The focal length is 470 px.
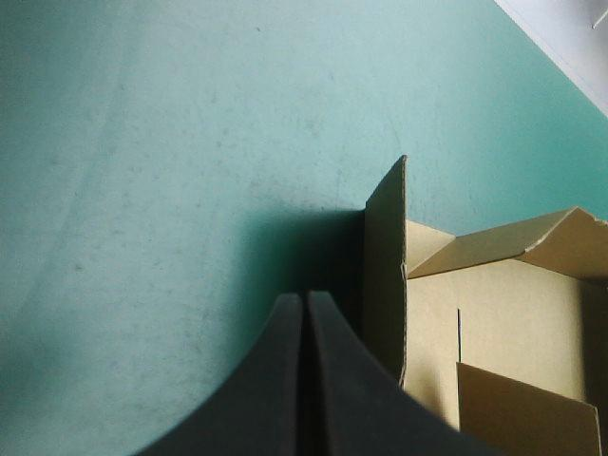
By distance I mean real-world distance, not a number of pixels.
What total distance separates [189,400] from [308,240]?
121mm

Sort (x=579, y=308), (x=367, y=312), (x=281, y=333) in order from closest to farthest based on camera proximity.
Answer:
1. (x=281, y=333)
2. (x=367, y=312)
3. (x=579, y=308)

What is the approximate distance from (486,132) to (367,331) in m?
0.279

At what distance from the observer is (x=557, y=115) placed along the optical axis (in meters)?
0.594

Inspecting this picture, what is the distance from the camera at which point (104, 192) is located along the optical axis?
0.241 metres

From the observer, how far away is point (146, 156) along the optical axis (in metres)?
0.259

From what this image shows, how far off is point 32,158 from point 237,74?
13.6 centimetres

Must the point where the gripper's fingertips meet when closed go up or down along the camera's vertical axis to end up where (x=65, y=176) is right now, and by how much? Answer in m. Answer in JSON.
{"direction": "up", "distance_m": 0.045}

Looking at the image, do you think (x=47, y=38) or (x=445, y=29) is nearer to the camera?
(x=47, y=38)

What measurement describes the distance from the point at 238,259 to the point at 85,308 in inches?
3.39

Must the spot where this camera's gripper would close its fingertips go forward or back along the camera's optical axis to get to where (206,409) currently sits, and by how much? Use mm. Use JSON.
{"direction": "back", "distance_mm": 50}

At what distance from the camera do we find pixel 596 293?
485mm

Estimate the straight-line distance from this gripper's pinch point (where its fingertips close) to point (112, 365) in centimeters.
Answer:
14.5

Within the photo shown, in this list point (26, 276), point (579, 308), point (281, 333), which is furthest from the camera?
point (579, 308)

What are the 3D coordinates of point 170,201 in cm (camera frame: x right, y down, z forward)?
(-7.2, -0.2, 26.1)

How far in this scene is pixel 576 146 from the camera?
1.980 feet

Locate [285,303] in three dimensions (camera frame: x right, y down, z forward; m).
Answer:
(-0.003, 0.023, 0.109)

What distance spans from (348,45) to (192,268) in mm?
229

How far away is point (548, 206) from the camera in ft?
1.713

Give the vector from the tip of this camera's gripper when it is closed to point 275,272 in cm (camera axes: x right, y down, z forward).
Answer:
(-1.7, 1.0, 17.1)

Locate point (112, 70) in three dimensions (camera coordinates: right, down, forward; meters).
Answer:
(-0.102, -0.073, 0.259)

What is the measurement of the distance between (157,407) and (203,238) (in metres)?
0.089

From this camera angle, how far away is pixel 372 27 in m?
0.408

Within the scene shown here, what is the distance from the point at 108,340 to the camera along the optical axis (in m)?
0.226

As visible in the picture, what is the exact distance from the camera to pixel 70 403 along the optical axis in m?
0.211

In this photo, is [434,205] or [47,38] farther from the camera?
[434,205]

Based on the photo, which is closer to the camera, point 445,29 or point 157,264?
point 157,264
